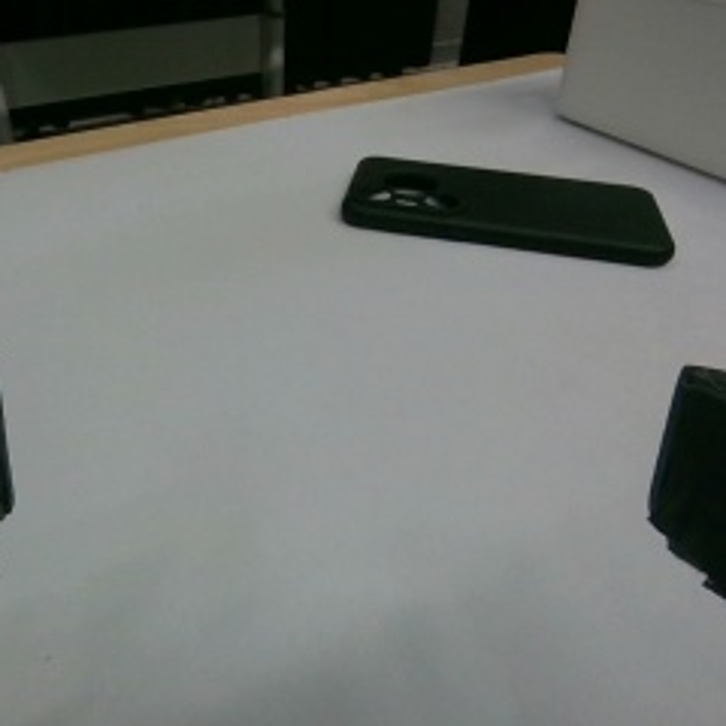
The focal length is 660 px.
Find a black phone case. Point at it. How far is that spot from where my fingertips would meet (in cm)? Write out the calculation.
Where the fingertips would meet: pixel (325, 407), depth ≈ 11.4 cm
Black phone case: pixel (573, 219), depth ≈ 33.5 cm
Forward = object depth − fingertip depth = 33.5 − 11.4 = 22.1 cm
Right of the fingertips ≈ 14.6 cm
Down from the fingertips ≈ -8.2 cm
Total distance = √(forward² + right² + down²) = √(22.1² + 14.6² + (-8.2)²) = 27.7 cm
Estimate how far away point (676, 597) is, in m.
0.18
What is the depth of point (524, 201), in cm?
34.8
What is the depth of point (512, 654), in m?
0.17
